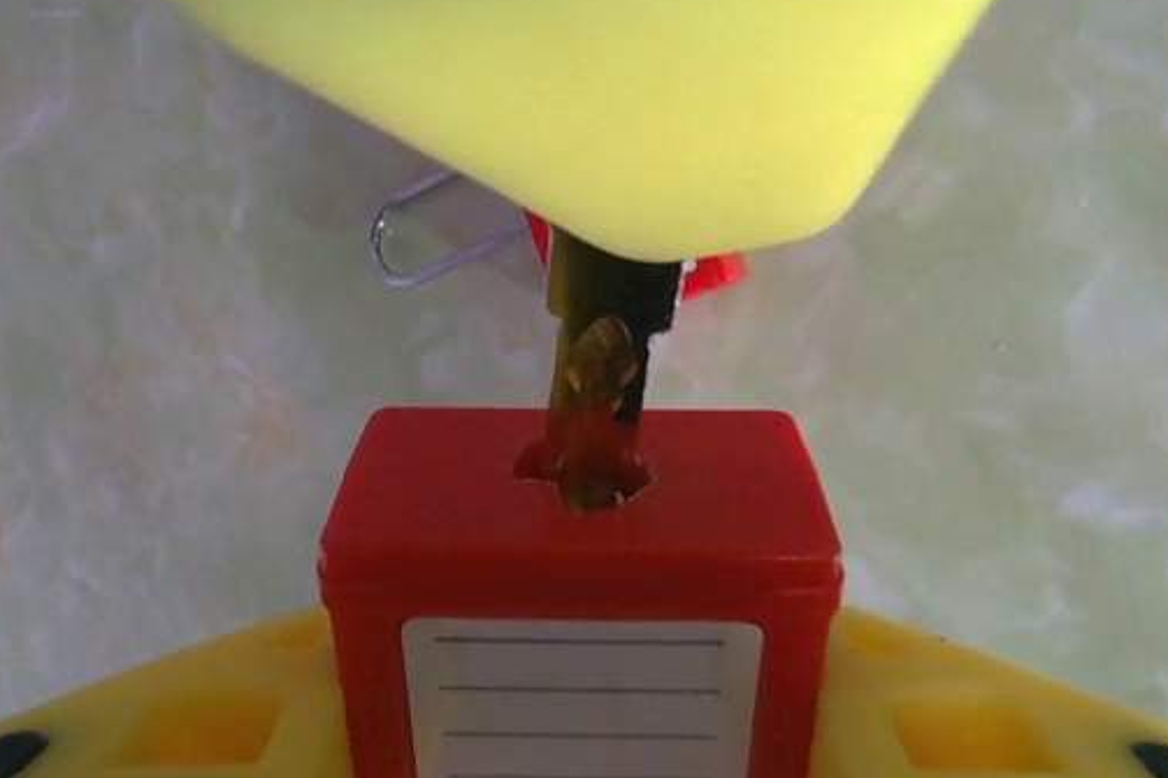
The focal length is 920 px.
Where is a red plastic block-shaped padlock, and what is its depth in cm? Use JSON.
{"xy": [572, 681], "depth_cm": 6.8}
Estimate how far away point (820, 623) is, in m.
0.066
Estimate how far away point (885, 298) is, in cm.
22.3
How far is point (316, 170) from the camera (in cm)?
28.4
